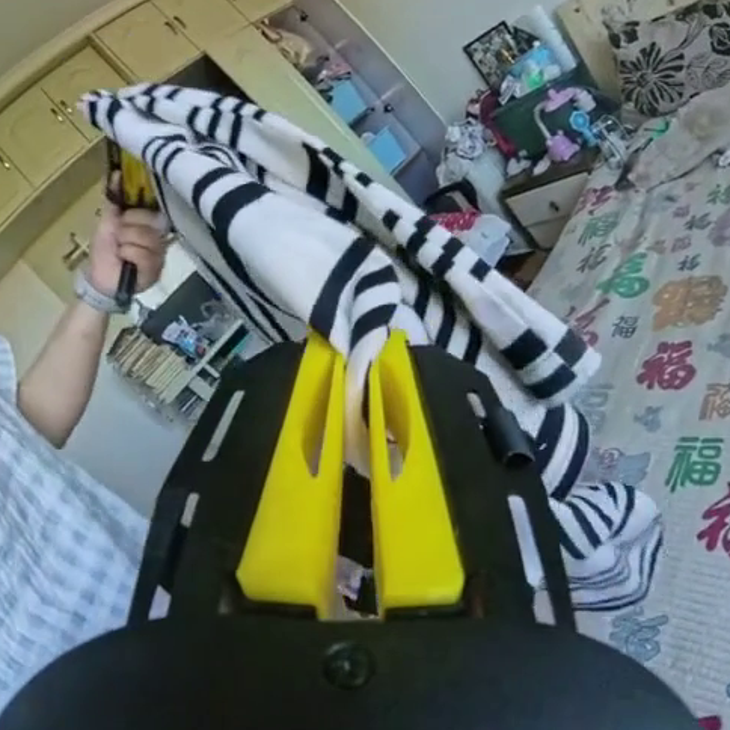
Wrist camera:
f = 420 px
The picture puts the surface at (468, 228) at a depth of 161.6 cm.
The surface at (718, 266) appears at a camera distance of 70.1 cm.
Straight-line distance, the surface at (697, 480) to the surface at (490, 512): 65.1 cm.
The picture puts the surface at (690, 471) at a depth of 51.9 cm.
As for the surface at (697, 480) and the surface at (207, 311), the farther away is the surface at (207, 311).
